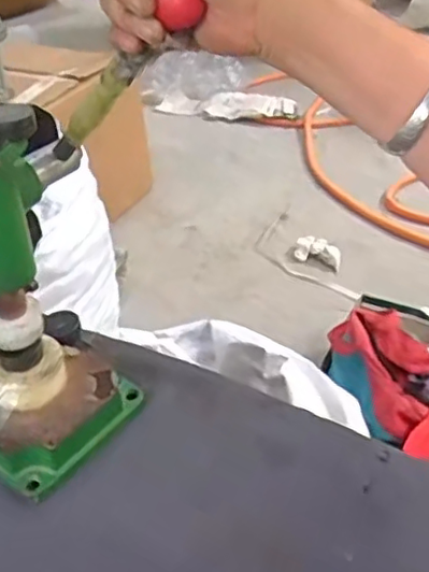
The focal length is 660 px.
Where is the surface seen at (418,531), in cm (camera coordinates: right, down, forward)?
(12.6, 15.1, 44.9)

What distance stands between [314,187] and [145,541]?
4.464 ft

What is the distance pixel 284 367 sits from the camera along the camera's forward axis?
739mm

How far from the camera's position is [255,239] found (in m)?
1.586

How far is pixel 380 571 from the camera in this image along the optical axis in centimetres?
42.7

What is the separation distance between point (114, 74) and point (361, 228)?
1230 mm

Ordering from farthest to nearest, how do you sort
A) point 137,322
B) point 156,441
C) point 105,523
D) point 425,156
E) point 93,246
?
1. point 137,322
2. point 93,246
3. point 156,441
4. point 105,523
5. point 425,156

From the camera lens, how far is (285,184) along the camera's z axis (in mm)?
1717

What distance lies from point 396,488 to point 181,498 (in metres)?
0.142

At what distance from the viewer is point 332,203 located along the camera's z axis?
5.420ft

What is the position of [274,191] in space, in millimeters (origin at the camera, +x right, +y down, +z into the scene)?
(156, -245, 1704)

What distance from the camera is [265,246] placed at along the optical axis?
155.1cm

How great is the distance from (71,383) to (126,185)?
129.0cm

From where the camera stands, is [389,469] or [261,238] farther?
[261,238]

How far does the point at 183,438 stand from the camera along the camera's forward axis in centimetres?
50.2

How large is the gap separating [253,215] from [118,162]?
15.28 inches

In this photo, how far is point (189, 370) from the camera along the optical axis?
0.556 meters

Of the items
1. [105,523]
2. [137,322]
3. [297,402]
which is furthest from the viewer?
[137,322]

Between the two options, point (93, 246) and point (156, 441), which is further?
point (93, 246)

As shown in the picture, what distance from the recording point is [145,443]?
50.0 centimetres

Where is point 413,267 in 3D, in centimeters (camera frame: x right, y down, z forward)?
(44.9, -4.8, 154.1)

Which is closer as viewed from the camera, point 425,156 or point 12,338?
point 425,156
